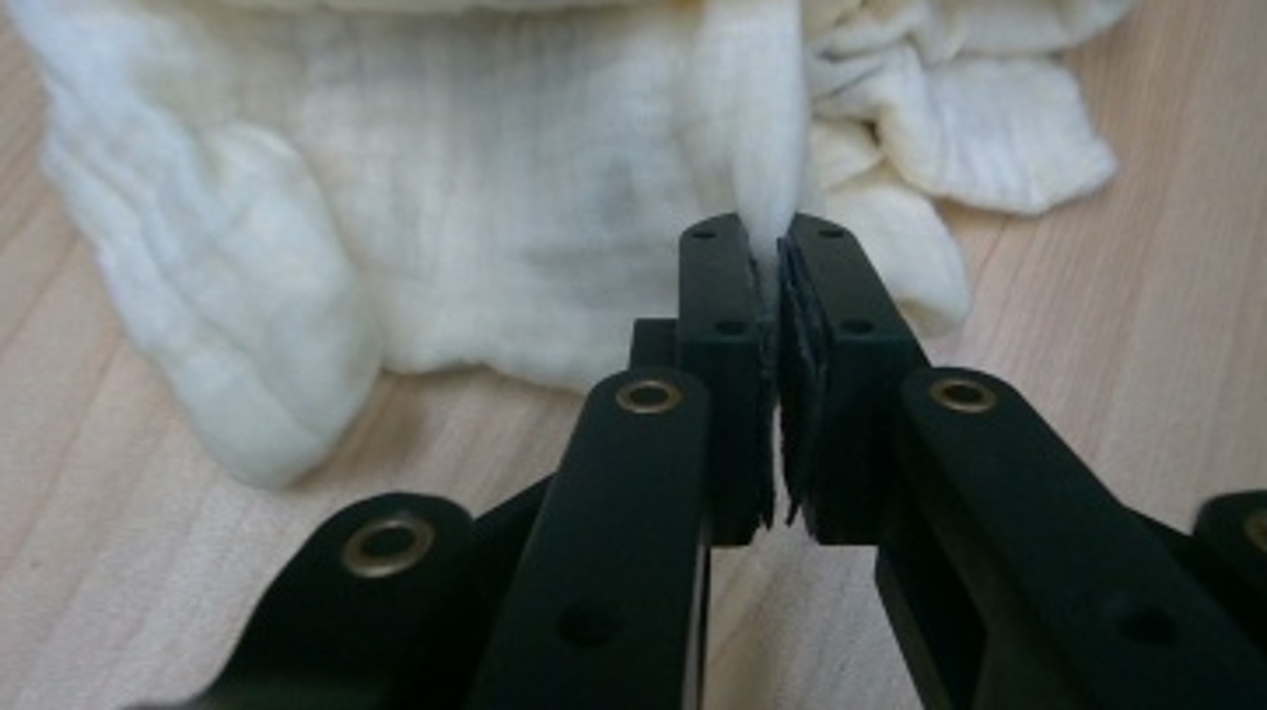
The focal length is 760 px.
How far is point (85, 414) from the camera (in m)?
0.116
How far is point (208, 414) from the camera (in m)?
0.097
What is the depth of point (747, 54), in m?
0.109
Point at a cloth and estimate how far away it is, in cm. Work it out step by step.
Pixel: (491, 204)
Endpoints: (67, 203), (1080, 93)
Span in the image = √((1080 − 67)² + (203 − 93)²) = 1019 px
Physical span ≈ 17.0 cm
Distance from the camera = focal length × physical span ÷ span in the image = 760 × 17.0 ÷ 1019 = 12.7 cm
